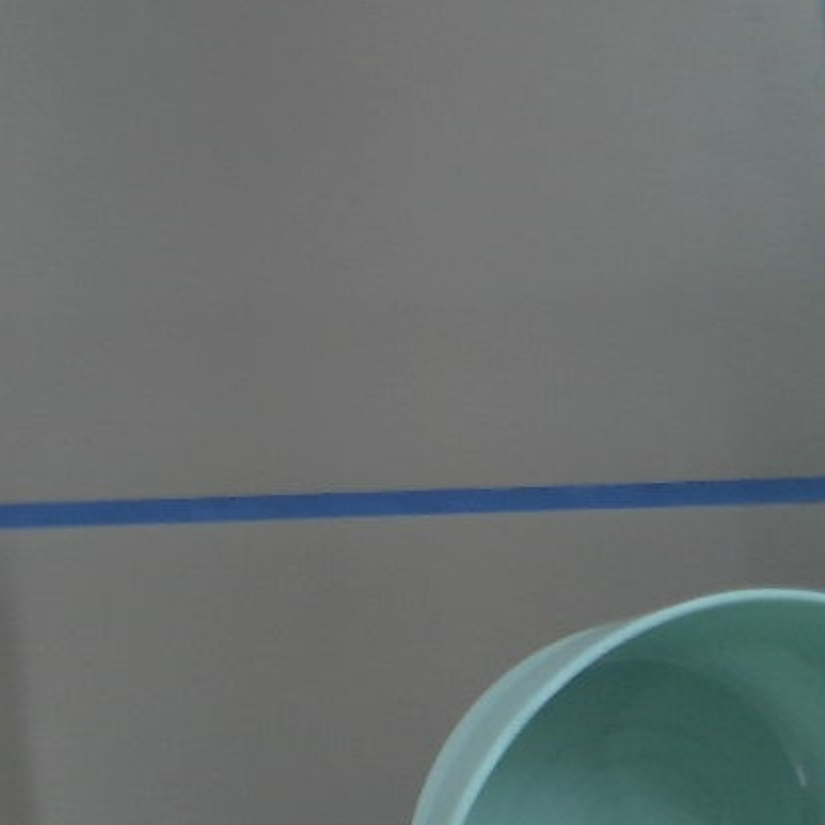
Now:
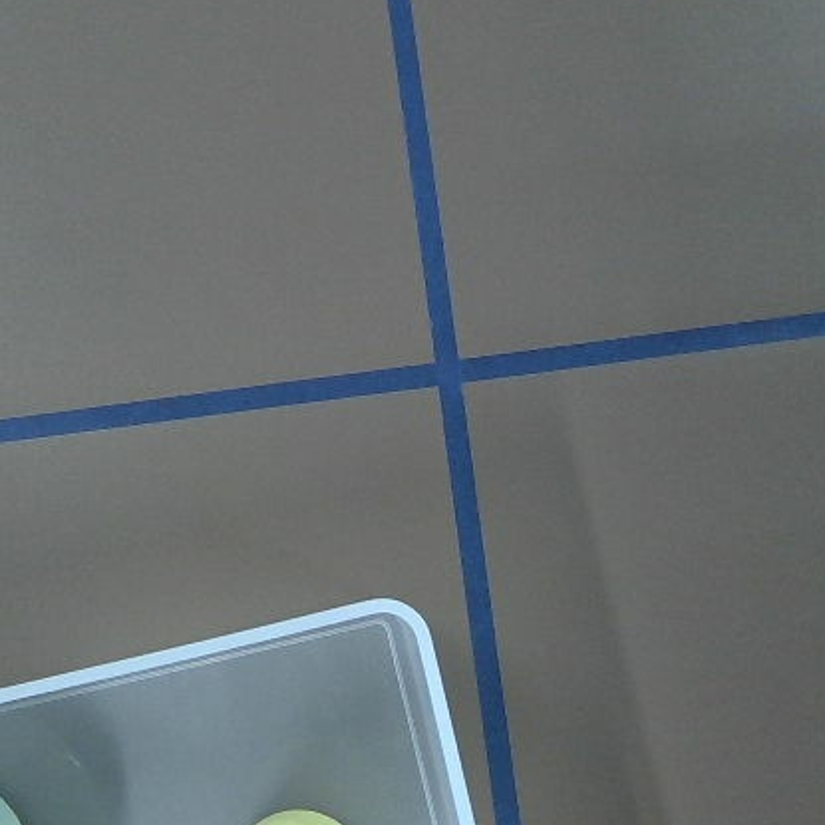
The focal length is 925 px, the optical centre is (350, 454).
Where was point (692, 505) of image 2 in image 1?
[127, 686]
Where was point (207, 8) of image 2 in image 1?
out of view
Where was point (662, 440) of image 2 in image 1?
[108, 612]
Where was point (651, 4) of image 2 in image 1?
[170, 168]
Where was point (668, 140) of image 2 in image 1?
[165, 303]
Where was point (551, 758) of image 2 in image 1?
out of view
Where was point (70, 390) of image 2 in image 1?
out of view
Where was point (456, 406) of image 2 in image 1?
out of view
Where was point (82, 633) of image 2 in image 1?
out of view
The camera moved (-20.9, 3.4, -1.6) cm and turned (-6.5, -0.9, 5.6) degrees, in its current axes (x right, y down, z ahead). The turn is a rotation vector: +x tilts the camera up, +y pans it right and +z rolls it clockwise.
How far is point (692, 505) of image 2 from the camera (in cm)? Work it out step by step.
Match in image 1: (127, 686)
Lens distortion: small
With the camera's turn undone = (127, 686) rotated by (6.5, 0.9, -5.6) degrees = (165, 596)
Parallax in x = 165 - 692 = -527 px
Pixels from centre = 165 - 350 = -185 px
Depth = (focal length * move right - pixels from centre * move ahead) / parallax = (925 * (-20.9) - (-185) * (-1.6)) / (-527) = (-19332.5 - 296) / (-527) = -19628.5 / (-527) = 37.2 cm
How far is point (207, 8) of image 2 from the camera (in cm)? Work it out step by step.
Match in image 1: out of view, so can't triangulate
Depth by eye: about 40.0 cm
